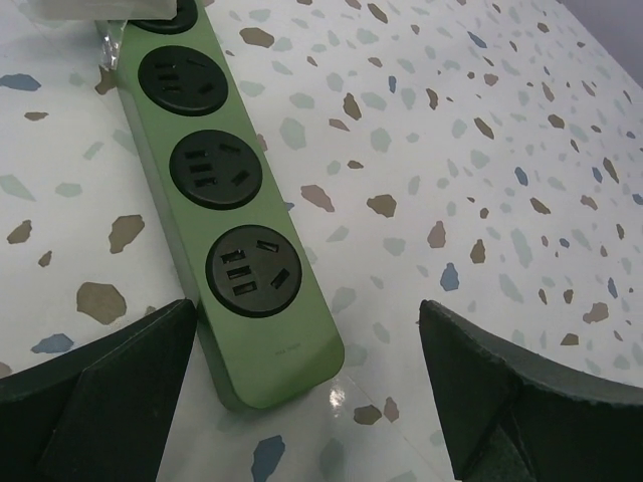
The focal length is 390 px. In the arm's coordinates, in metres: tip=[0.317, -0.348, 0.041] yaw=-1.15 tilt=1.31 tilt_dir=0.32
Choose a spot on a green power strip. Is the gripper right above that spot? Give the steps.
Green power strip: pixel (271, 341)
Spot straight below the gripper: (306, 308)
Gap right in the picture ≈ -0.012 m
Gap up in the picture ≈ -0.013 m
Picture right, in the arm's axes = (cos(yaw), sin(yaw)) = (cos(-1.15), sin(-1.15)) = (0.408, -0.913)
Picture up, in the arm's axes = (-sin(yaw), cos(yaw)) = (0.913, 0.408)
Move = gap right × picture right + gap up × picture up = -0.012 × (0.408, -0.913) + (-0.013) × (0.913, 0.408) = (-0.017, 0.006) m
Goal = tip + move = (0.317, -0.348) + (-0.017, 0.006) = (0.300, -0.342) m
Length of the move = √((-0.017)² + 0.006²) = 0.018 m
Lined up (within 0.02 m)? 0.018 < 0.02, so yes
